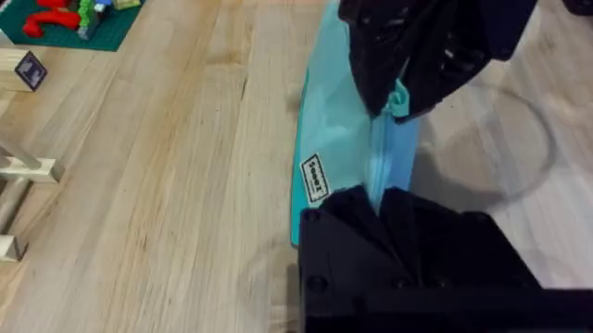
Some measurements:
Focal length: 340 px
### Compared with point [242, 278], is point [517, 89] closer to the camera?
No.

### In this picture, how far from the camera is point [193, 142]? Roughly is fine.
31 cm.

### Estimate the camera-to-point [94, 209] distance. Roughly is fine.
27 cm.

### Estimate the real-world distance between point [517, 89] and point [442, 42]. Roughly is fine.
23 cm.

